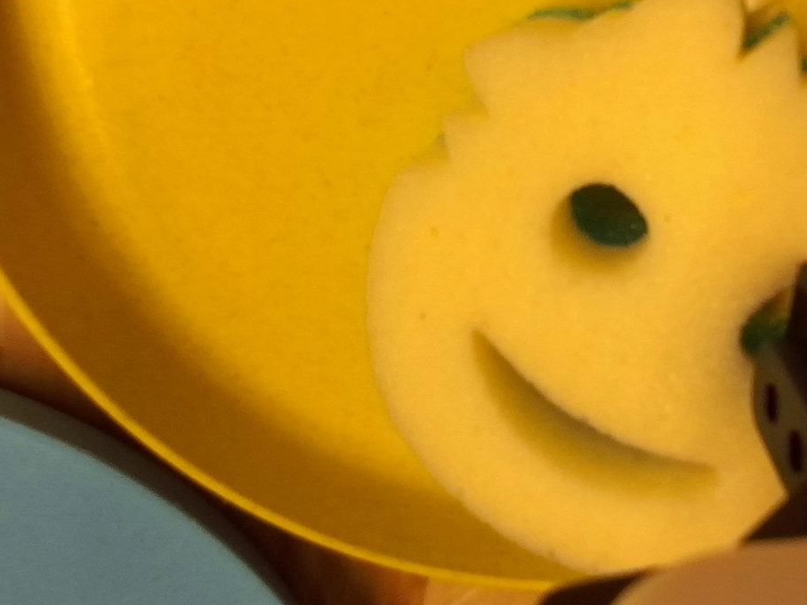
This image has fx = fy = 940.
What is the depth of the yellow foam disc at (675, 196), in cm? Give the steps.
True size ≈ 9.5 cm
Edges: (469, 511), (788, 25)
Size in the image = √((788 - 469)² + (511 - 25)²) = 581 px
Distance = focal length · true size / size in the image = 940 · 9.5 / 581 = 15.4 cm
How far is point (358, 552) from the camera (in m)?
0.21
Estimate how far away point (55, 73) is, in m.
0.18
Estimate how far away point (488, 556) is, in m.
0.22
